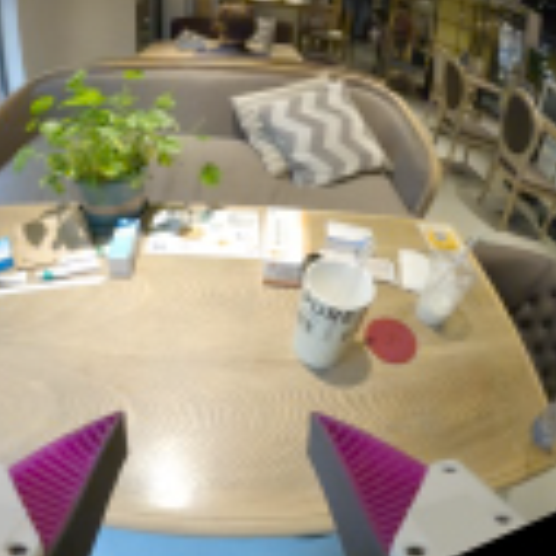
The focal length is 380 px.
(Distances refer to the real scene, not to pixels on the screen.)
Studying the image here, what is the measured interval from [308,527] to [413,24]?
6.893m

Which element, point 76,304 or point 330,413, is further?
point 76,304

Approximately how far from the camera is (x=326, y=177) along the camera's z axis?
4.486 ft

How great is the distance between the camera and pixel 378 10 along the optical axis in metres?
4.948

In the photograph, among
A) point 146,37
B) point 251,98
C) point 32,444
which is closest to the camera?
point 32,444

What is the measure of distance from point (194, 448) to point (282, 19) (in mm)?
4877

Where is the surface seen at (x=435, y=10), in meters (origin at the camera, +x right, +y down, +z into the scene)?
(2.863, -4.386, 4.778)

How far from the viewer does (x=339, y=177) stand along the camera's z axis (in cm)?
138.4

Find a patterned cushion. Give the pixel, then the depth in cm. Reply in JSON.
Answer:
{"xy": [308, 133], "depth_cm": 134.9}

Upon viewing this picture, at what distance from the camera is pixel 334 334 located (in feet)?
1.543

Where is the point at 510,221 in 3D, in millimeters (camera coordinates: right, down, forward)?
(1853, -430, 2574)

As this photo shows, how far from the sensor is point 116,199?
643 millimetres

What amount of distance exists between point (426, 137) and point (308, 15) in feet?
13.787

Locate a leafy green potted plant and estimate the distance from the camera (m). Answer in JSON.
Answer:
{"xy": [111, 146], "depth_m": 0.566}

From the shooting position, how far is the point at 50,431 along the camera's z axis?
0.387 meters

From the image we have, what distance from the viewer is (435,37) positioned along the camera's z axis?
509.9 centimetres

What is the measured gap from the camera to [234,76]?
1.445 metres

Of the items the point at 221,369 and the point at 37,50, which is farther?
the point at 37,50

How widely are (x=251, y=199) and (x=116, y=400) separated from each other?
930mm

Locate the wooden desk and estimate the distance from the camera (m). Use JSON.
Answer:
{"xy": [168, 400], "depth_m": 0.456}
